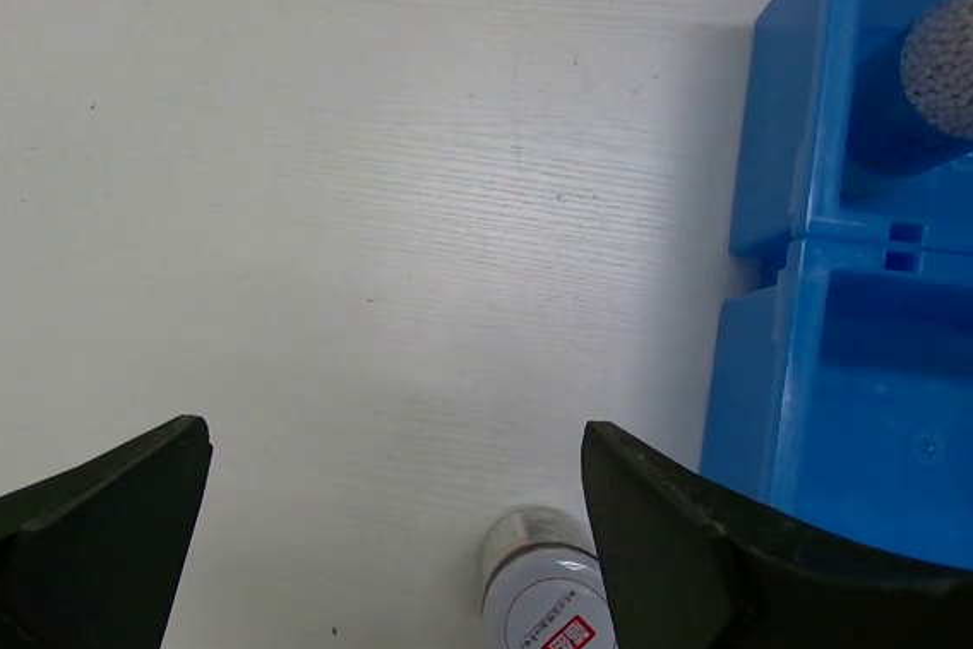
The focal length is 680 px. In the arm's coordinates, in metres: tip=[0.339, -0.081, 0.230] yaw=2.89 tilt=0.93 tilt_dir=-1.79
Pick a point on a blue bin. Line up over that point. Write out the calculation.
Blue bin: pixel (841, 422)
Going straight down, the gripper lands at: (428, 407)
Offset right in the picture ≈ 0.217 m
Offset up in the picture ≈ -0.007 m
Picture right, in the arm's axes = (cos(yaw), sin(yaw)) = (cos(2.89), sin(2.89)) = (-0.969, 0.249)
Picture up, in the arm's axes = (-sin(yaw), cos(yaw)) = (-0.249, -0.969)
Move = offset right × picture right + offset up × picture up = 0.217 × (-0.969, 0.249) + (-0.007) × (-0.249, -0.969) = (-0.209, 0.061) m
Target = tip + move = (0.339, -0.081) + (-0.209, 0.061) = (0.130, -0.020) m
Length of the move = √((-0.209)² + 0.061²) = 0.218 m
Lined up to begin with (within 0.02 m)? 0.218 ≥ 0.02, so no
